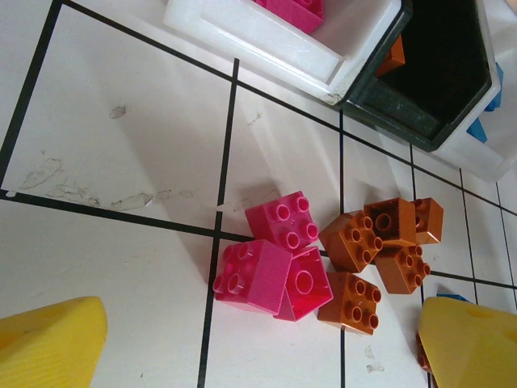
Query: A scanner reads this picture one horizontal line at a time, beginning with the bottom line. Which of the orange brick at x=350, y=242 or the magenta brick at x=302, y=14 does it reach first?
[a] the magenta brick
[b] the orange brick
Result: [b] the orange brick
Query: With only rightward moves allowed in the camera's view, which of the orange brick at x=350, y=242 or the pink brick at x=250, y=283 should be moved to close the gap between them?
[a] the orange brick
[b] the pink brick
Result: [b] the pink brick
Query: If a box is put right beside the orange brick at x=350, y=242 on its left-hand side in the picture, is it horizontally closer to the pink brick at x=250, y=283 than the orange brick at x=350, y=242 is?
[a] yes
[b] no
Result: [a] yes
